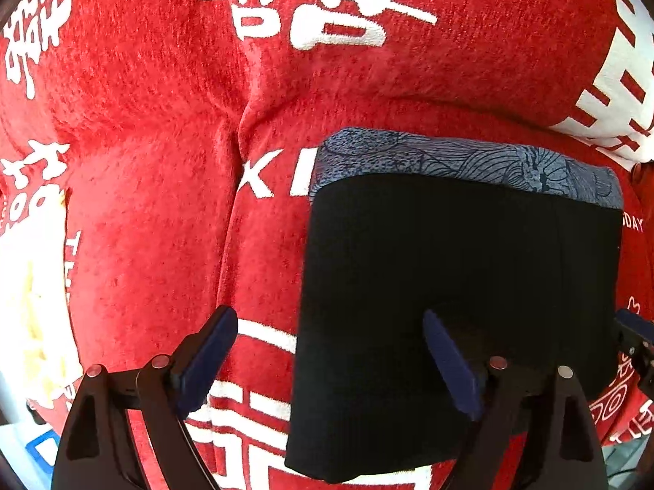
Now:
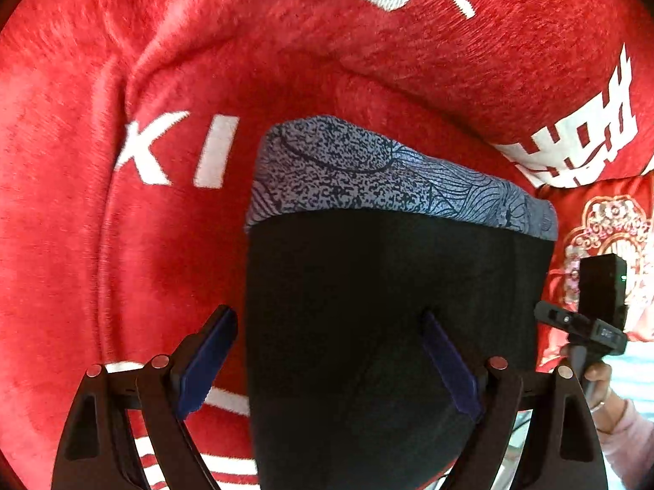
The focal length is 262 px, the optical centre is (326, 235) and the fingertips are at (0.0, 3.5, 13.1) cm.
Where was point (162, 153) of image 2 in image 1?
[267, 177]
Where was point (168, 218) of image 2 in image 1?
[273, 217]
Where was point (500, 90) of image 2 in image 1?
[510, 69]
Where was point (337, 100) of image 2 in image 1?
[392, 122]
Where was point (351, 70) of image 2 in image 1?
[393, 96]
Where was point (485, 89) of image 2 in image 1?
[496, 74]
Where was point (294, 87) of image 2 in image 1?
[355, 119]
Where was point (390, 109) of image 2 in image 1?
[441, 120]
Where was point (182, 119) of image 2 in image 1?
[278, 154]
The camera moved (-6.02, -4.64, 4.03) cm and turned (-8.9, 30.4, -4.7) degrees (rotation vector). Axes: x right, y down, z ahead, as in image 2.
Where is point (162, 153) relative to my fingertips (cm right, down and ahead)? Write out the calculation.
Same point in image 1: (267, 177)
Lens distortion: too large to triangulate
Depth ≈ 11.9 cm
Right of the camera ≈ -9.1 cm
Down from the camera ≈ -4.5 cm
From the fingertips = (right, down, depth) - fingertips = (-9.1, -4.5, 11.9) - (0.0, 3.5, 13.1) = (-9.1, -8.0, -1.2) cm
Would closing now pinch that exact spot? no
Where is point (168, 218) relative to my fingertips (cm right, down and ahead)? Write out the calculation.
Same point in image 1: (273, 217)
Lens distortion: too large to triangulate
Depth ≈ 11.9 cm
Right of the camera ≈ -8.3 cm
Down from the camera ≈ -0.9 cm
From the fingertips = (right, down, depth) - fingertips = (-8.3, -0.9, 11.9) - (0.0, 3.5, 13.1) = (-8.3, -4.4, -1.2) cm
Would closing now pinch that exact spot? no
